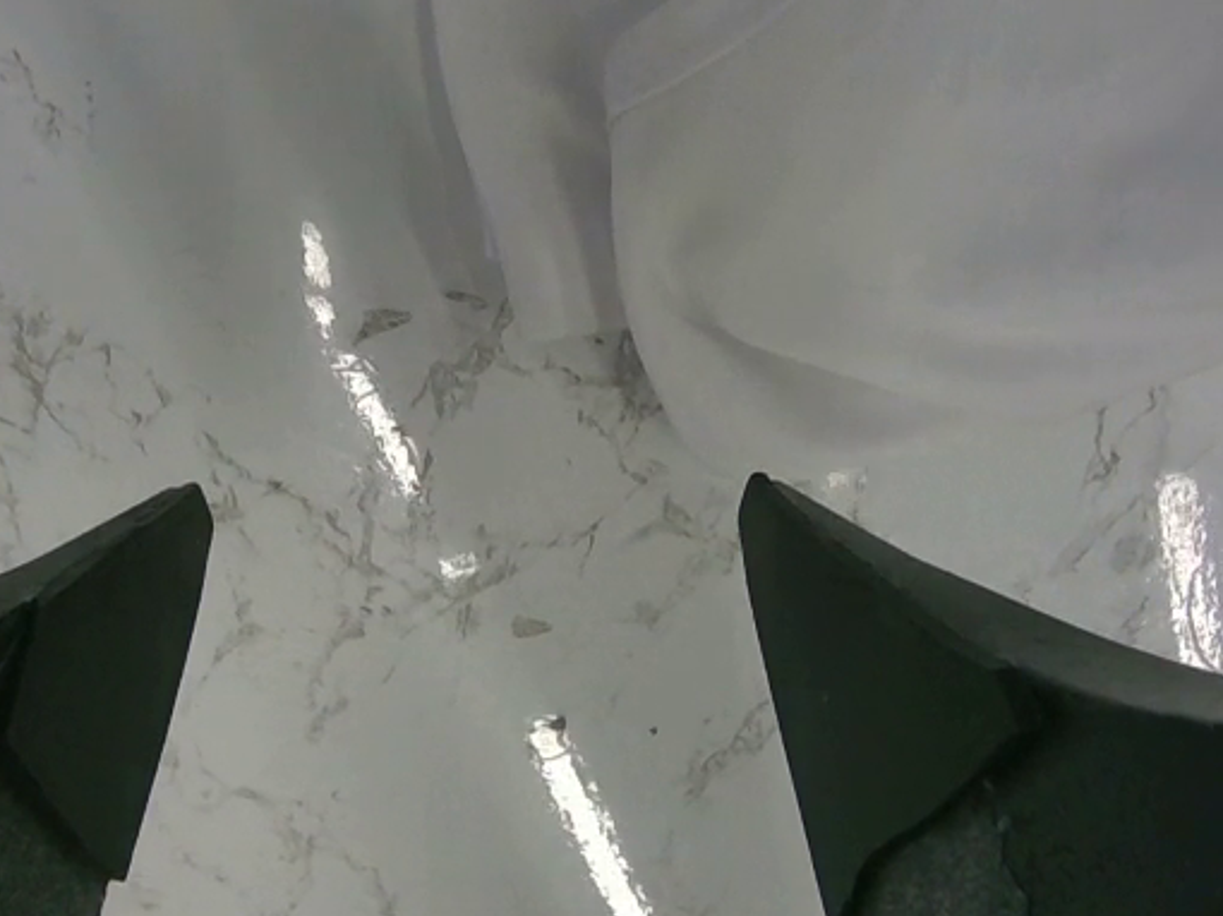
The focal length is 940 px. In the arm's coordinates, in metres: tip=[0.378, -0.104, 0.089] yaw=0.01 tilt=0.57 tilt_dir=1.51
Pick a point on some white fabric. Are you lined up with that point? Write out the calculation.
White fabric: pixel (922, 140)
Spot straight below the gripper: (457, 363)
Error right in the image ≈ 0.094 m
Error up in the image ≈ 0.052 m
Image right, in the arm's axes = (cos(yaw), sin(yaw)) = (cos(0.01), sin(0.01)) = (1.000, 0.010)
Image up, in the arm's axes = (-sin(yaw), cos(yaw)) = (-0.010, 1.000)
Move = error right · image right + error up · image up = 0.094 · (1.000, 0.010) + 0.052 · (-0.010, 1.000) = (0.093, 0.053) m
New position = tip + move = (0.378, -0.104) + (0.093, 0.053) = (0.471, -0.051) m
Length of the move = √(0.093² + 0.053²) = 0.107 m
Lined up (within 0.02 m)? 0.107 ≥ 0.02, so no
